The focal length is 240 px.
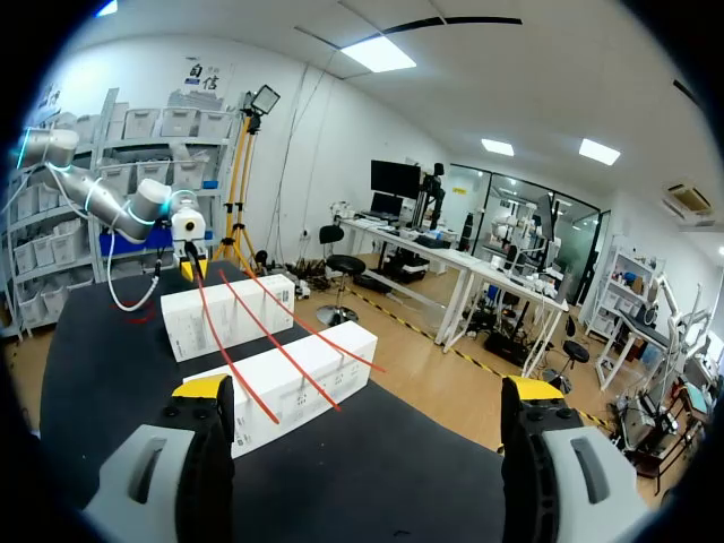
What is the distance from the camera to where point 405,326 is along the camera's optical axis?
2.161m

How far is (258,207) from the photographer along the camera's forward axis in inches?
93.04

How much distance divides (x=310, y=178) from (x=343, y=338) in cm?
284.6

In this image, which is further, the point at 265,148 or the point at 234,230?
the point at 265,148

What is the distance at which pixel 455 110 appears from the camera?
9.028 feet

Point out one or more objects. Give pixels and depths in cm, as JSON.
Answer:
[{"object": "blocks", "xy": [284, 379], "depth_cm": 24.1}, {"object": "tapes", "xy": [268, 335], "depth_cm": 30.2}]

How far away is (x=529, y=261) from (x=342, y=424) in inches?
112.18

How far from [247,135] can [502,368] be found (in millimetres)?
3110

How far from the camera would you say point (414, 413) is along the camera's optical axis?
0.348 metres

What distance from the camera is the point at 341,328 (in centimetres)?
36.5

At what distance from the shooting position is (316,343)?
12.49 inches

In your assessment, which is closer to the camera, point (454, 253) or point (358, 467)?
point (358, 467)

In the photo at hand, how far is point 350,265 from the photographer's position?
1869 mm

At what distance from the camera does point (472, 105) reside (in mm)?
2410

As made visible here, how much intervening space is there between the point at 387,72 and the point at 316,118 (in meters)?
1.068

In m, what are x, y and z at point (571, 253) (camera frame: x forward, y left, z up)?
(3.756, -4.411, 0.495)

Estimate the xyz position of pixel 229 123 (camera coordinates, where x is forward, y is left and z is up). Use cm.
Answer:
(140.3, 113.4, 124.7)
